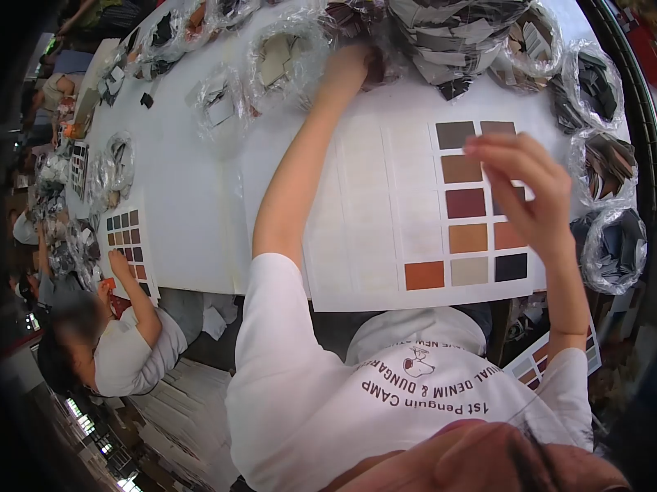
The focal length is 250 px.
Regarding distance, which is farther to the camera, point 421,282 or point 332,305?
point 332,305

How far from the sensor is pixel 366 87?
1.249ft

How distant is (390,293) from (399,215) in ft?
0.457

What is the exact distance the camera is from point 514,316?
69.7 centimetres

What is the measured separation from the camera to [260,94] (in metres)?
0.387

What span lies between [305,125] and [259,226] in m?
0.153

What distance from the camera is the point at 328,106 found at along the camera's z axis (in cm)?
31.3

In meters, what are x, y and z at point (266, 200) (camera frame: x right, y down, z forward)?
(-0.079, -0.057, 0.311)

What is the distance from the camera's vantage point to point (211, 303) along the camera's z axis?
985mm

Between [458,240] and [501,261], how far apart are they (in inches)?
3.53

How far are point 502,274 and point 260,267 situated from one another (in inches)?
15.37

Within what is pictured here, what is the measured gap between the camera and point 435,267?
1.322 feet

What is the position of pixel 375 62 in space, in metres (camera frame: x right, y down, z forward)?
(0.071, -0.318, 0.345)

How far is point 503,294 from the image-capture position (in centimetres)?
37.3

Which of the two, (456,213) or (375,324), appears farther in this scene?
(375,324)

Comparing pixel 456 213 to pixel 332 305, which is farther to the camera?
pixel 332 305

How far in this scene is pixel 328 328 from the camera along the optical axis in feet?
5.017

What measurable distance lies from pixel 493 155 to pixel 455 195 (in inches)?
9.89

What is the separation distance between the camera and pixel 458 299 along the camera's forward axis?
0.403m

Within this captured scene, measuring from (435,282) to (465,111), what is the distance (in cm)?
31.1

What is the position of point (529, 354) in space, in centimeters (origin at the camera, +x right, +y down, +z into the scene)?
(62.8, 35.3, 55.3)
